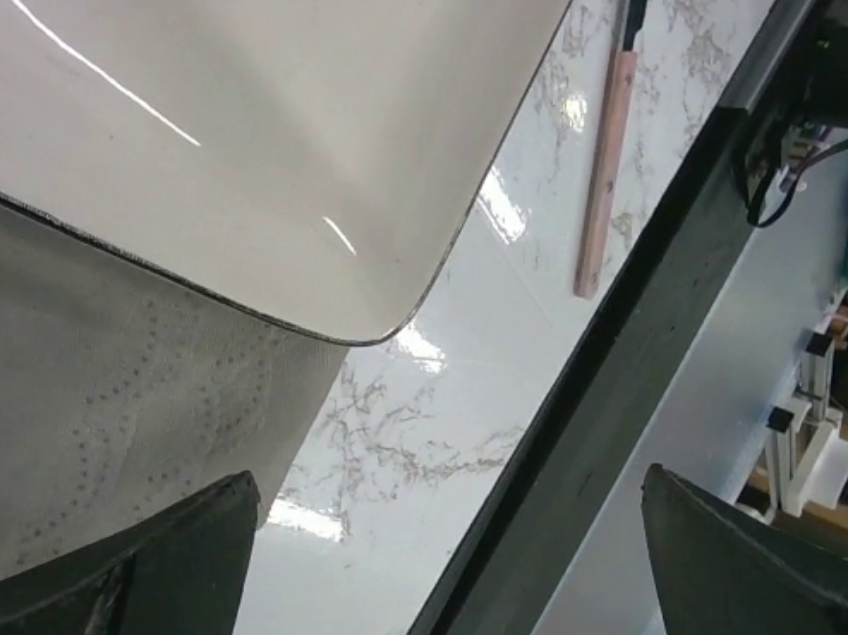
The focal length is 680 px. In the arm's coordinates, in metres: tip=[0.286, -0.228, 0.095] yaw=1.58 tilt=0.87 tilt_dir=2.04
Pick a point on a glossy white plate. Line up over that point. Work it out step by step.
Glossy white plate: at (284, 146)
Where the gripper would land: (249, 373)
Error right in the picture ≈ 0.022 m
Error up in the picture ≈ 0.060 m
Picture right, in the arm's axes = (cos(yaw), sin(yaw)) = (cos(1.58), sin(1.58)) = (-0.009, 1.000)
Picture up, in the arm's axes = (-sin(yaw), cos(yaw)) = (-1.000, -0.009)
Move = error right · picture right + error up · picture up = 0.022 · (-0.009, 1.000) + 0.060 · (-1.000, -0.009) = (-0.060, 0.021) m
Target = tip + move = (0.286, -0.228) + (-0.060, 0.021) = (0.226, -0.207) m
Length of the move = √((-0.060)² + 0.021²) = 0.064 m
Lined up before the move (within 0.02 m)? 0.064 ≥ 0.02, so no
